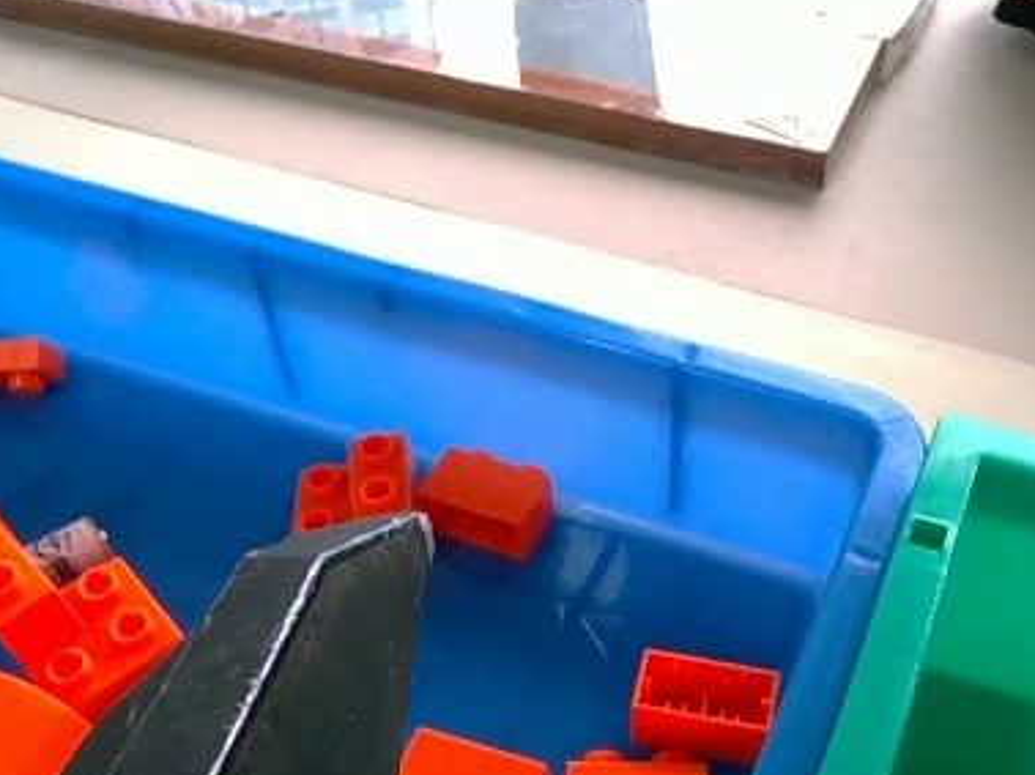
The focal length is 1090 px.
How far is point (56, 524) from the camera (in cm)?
27.5
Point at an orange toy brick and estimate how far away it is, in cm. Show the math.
Position in the image: (486, 502)
Endpoints: (423, 483), (549, 519)
Span in pixels = √((549 - 423)² + (519 - 483)²) = 131 px
Actual span ≈ 3.1 cm
Distance = focal length × actual span / span in pixels = 1090 × 3.1 / 131 = 25.8 cm
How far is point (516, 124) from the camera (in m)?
0.40
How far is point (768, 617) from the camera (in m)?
0.25
